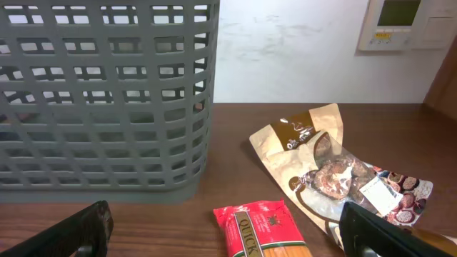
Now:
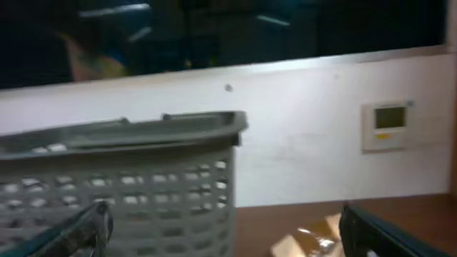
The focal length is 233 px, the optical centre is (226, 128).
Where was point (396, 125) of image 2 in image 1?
[402, 23]
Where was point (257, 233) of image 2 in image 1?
[234, 126]
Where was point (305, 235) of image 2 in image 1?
[284, 124]
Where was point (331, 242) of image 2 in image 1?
[310, 133]
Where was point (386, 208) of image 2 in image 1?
[364, 112]
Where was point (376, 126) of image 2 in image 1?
[380, 23]
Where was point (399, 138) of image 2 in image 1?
[400, 39]
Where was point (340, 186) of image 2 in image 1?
[325, 89]
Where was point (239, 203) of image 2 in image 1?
[216, 99]
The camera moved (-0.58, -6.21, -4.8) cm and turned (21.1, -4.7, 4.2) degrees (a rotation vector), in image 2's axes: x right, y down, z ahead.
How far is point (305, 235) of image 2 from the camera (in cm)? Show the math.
Same point in image 1: (284, 124)
Lens distortion: small
Without the rotation = (284, 124) rotated by (-21.1, 4.7, -4.2) degrees = (312, 209)
Shift in y = 209 - 235 = -26 px
Pixels from centre = 209 - 128 = 81 px
Depth = (focal length * move down - pixels from centre * move ahead) / shift = (233 * (-6.21) - 81 * (-4.8)) / (-26) = (-1446.93 - (-388.8)) / (-26) = -1058.13 / (-26) = 40.7 cm
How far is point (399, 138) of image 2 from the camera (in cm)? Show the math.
Same point in image 1: (400, 39)
Lens distortion: small
Without the rotation = (400, 39) rotated by (-21.1, 4.7, -4.2) degrees = (412, 113)
Shift in y = 113 - 138 = -25 px
Pixels from centre = 113 - 128 = -15 px
Depth = (focal length * move down - pixels from centre * move ahead) / shift = (233 * (-6.21) - (-15) * (-4.8)) / (-25) = (-1446.93 - 72) / (-25) = -1518.93 / (-25) = 60.8 cm
